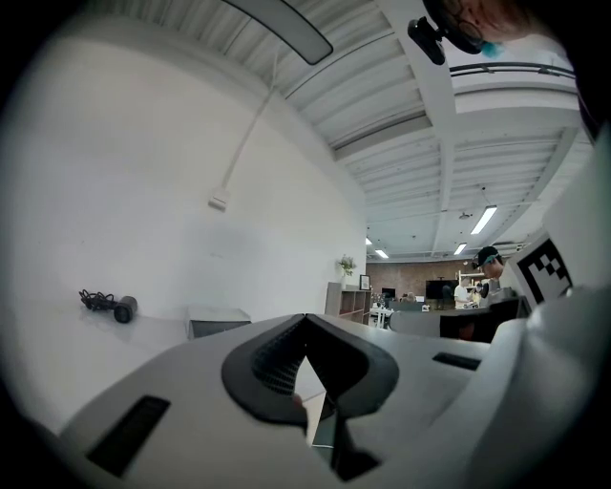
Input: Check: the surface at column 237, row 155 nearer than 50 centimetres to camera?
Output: no
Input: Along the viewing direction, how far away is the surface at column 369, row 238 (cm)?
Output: about 423 centimetres
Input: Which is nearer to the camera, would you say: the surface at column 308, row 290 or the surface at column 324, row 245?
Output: the surface at column 308, row 290
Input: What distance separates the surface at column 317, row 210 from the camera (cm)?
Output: about 120 centimetres
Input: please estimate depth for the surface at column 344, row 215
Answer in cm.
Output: about 157 centimetres
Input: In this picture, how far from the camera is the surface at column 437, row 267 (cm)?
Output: about 426 centimetres
